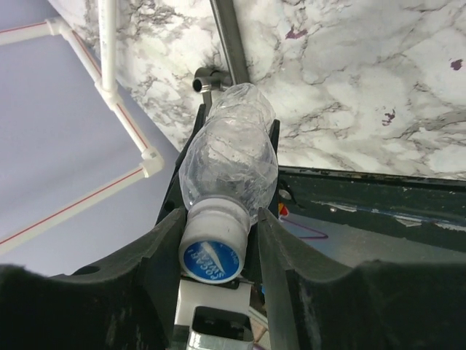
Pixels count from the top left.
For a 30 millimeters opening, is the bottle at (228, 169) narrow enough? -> Nope
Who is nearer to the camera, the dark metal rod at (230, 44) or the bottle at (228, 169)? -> The bottle
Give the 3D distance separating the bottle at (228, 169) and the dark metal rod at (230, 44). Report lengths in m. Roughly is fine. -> 0.24 meters
